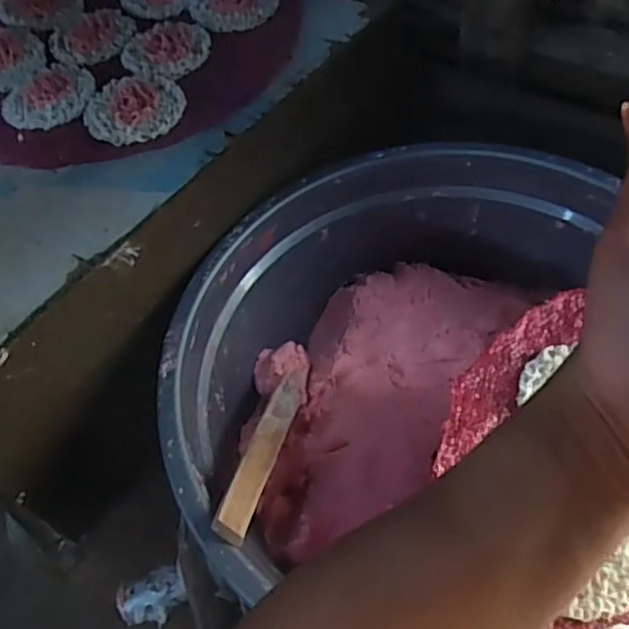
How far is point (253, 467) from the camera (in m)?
0.470
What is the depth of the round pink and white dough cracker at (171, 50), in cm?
56.5
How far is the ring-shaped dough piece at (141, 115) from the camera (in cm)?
52.4
